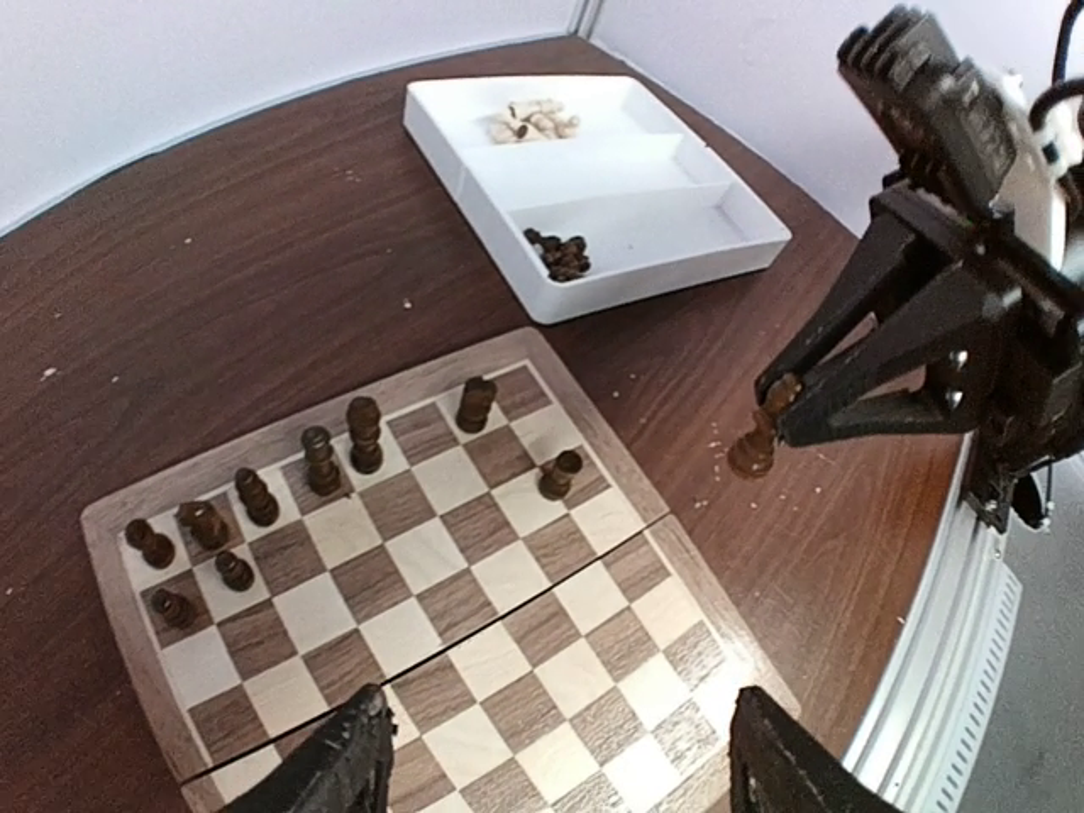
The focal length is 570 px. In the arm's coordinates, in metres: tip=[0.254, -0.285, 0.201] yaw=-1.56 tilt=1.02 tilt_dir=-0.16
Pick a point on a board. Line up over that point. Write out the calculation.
Board: at (381, 575)
Spot straight below the gripper: (465, 733)
Offset right in the picture ≈ -0.044 m
Offset up in the picture ≈ 0.070 m
Picture right, in the arm's axes = (cos(yaw), sin(yaw)) = (cos(-1.56), sin(-1.56)) = (0.011, -1.000)
Picture up, in the arm's axes = (-sin(yaw), cos(yaw)) = (1.000, 0.011)
Move = offset right × picture right + offset up × picture up = -0.044 × (0.011, -1.000) + 0.070 × (1.000, 0.011) = (0.070, 0.045) m
New position = tip + move = (0.254, -0.285) + (0.070, 0.045) = (0.324, -0.240) m
Length of the move = √(0.070² + 0.045²) = 0.083 m
Lined up already (within 0.02 m)? 0.083 ≥ 0.02, so no
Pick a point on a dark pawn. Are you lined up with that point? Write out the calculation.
Dark pawn: at (153, 542)
Spot straight below the gripper: (465, 733)
Offset right in the picture ≈ -0.150 m
Offset up in the picture ≈ 0.060 m
Picture right, in the arm's axes = (cos(yaw), sin(yaw)) = (cos(-1.56), sin(-1.56)) = (0.011, -1.000)
Picture up, in the arm's axes = (-sin(yaw), cos(yaw)) = (1.000, 0.011)
Move = offset right × picture right + offset up × picture up = -0.150 × (0.011, -1.000) + 0.060 × (1.000, 0.011) = (0.058, 0.151) m
New position = tip + move = (0.254, -0.285) + (0.058, 0.151) = (0.312, -0.134) m
Length of the move = √(0.058² + 0.151²) = 0.162 m
Lined up (within 0.02 m)? 0.162 ≥ 0.02, so no
